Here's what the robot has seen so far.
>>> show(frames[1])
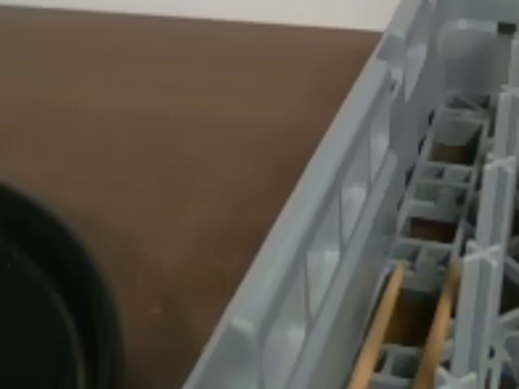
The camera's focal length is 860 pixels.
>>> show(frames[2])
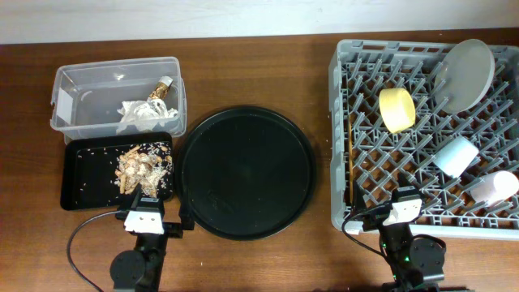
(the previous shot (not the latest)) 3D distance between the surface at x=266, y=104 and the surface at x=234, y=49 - 0.088 metres
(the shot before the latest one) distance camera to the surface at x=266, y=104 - 0.542 metres
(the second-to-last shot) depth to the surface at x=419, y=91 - 0.413 metres
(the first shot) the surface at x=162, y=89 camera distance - 0.566 metres
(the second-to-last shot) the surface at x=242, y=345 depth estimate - 0.220 metres
